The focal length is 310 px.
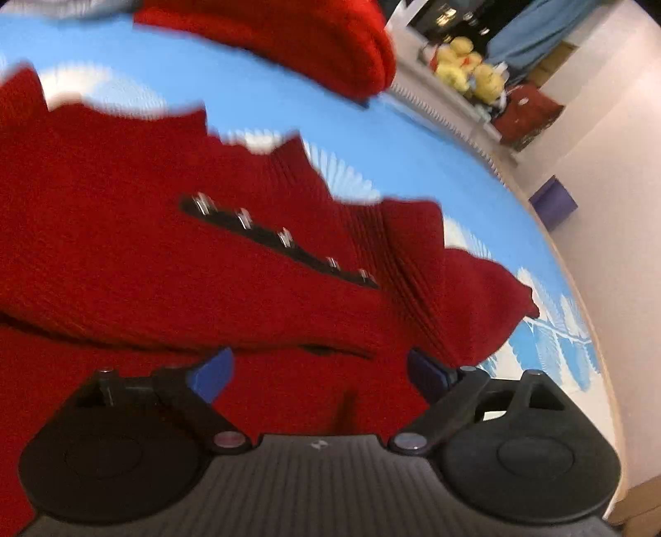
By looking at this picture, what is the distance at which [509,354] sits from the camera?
1.191 ft

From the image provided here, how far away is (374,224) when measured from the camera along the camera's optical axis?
0.28 meters

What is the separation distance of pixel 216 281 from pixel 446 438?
15.0 cm

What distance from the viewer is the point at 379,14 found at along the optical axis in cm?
47.0

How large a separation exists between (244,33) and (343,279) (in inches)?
21.36

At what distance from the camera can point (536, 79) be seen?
1328mm

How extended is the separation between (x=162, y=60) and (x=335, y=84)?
14.26 inches

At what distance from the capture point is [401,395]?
0.21m

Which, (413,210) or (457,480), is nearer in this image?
(457,480)

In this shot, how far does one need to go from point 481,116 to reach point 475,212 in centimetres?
79.6

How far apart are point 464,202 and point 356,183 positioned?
0.33 m

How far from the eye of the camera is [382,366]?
21.6cm

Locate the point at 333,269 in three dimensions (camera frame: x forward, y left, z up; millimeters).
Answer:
(234, -8, 6)

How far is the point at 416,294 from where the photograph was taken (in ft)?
0.85

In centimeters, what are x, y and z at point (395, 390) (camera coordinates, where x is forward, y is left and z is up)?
(21.2, -5.3, -8.3)

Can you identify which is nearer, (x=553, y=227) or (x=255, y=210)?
(x=255, y=210)

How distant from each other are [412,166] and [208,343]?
0.51 metres

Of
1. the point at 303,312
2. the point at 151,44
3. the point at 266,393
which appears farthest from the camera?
the point at 151,44

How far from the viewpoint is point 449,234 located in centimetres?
45.3

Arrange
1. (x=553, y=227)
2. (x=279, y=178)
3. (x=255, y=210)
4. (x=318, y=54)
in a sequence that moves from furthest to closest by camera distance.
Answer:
(x=553, y=227), (x=318, y=54), (x=279, y=178), (x=255, y=210)

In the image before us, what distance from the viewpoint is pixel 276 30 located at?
44.9cm

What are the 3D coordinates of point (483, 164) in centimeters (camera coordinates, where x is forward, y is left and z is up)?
(103.1, -63.0, 43.9)
